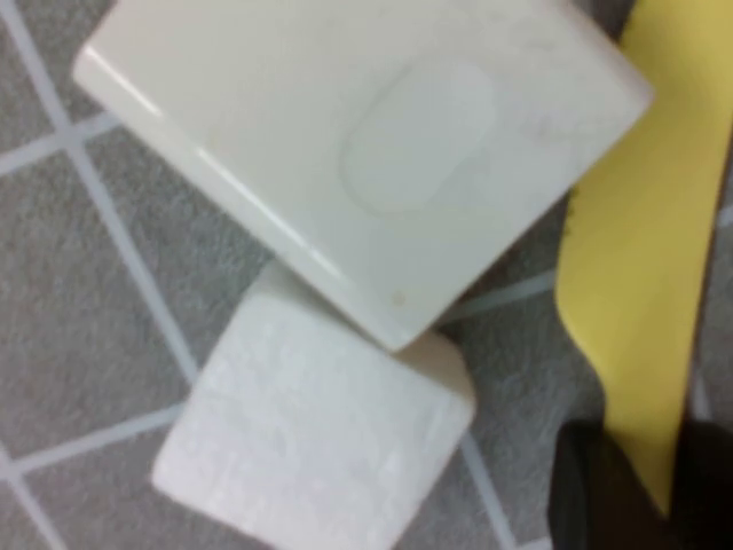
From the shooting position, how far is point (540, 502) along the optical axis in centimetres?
12.4

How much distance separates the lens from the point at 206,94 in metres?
0.07

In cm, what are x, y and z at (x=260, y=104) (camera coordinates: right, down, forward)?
(-1.1, -2.0, 7.6)

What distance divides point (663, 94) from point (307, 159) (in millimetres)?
52

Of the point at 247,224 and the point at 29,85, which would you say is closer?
the point at 247,224

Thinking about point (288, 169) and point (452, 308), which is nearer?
point (288, 169)

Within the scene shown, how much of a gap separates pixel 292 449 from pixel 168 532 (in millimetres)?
50

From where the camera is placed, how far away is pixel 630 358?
10.8 cm

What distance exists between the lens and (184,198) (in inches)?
4.20

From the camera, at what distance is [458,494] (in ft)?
0.41

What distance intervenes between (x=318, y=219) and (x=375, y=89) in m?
0.02

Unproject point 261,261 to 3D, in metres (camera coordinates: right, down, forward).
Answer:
(-0.016, -0.004, 0.110)

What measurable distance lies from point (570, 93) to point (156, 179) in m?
0.06

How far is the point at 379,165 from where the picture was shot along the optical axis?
0.08 metres

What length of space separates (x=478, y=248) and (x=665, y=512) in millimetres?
66

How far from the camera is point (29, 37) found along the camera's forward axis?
100 mm

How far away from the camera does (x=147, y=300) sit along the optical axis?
11.3cm

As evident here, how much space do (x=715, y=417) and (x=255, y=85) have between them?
93 mm

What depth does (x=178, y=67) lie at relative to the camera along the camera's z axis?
0.244 feet

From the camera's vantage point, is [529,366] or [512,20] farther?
[529,366]

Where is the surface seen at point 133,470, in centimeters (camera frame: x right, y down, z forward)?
(-4.1, 3.2, 12.4)
